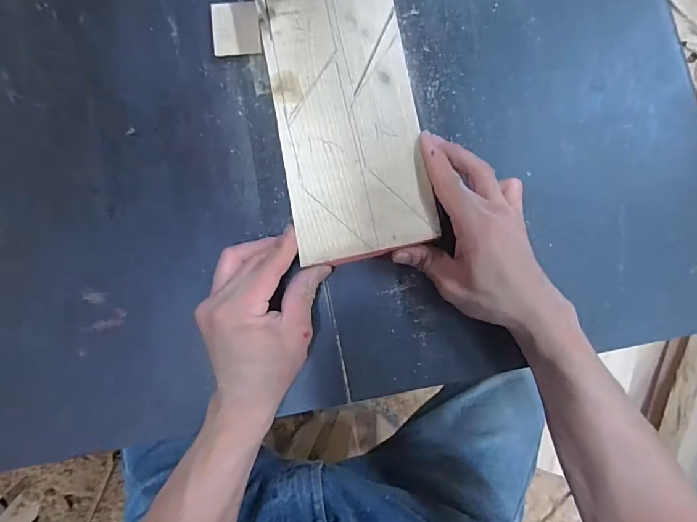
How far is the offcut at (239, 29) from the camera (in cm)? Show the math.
Opposite edges: (236, 2), (236, 57)
Physical size ≈ 5.0 cm
Size in pixels = 57 − 2 = 55 px
Focal length ≈ 420 px
Depth = focal length × physical size / size in pixels = 420 × 5.0 / 55 = 38.2 cm
